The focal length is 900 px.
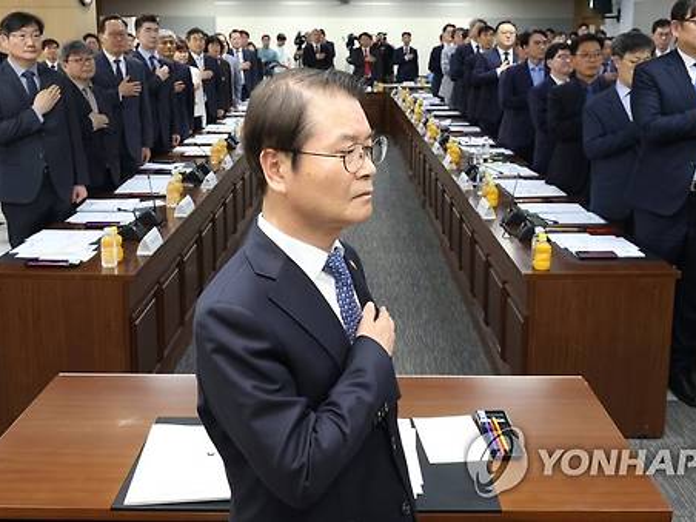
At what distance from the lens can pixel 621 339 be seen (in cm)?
326

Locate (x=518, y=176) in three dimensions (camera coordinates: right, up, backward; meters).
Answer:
(0.99, 0.49, -5.26)

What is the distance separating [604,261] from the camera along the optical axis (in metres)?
3.33

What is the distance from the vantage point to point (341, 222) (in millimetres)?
1123

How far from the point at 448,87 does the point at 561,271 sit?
391 inches

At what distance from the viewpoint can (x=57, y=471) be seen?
165 cm

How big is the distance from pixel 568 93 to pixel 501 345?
5.82ft

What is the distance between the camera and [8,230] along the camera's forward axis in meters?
4.42

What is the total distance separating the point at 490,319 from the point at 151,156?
3.40 meters

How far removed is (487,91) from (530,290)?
213 inches

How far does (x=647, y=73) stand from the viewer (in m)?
3.48

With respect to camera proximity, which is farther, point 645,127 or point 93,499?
point 645,127

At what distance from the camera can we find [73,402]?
1.94 meters

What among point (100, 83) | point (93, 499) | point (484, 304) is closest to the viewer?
point (93, 499)

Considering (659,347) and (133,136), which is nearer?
(659,347)

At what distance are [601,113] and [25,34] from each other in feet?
8.68

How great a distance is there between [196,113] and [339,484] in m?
8.46

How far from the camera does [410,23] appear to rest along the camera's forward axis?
19.9m

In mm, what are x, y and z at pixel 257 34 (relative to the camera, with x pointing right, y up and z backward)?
(-1978, 4969, -19807)

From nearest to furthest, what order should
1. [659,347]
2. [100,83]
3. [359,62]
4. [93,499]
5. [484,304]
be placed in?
[93,499], [659,347], [484,304], [100,83], [359,62]

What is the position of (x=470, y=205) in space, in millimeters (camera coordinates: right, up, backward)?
(624, 283, -4623)

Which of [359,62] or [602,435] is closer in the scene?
[602,435]

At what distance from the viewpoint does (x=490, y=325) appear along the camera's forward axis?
4151 mm
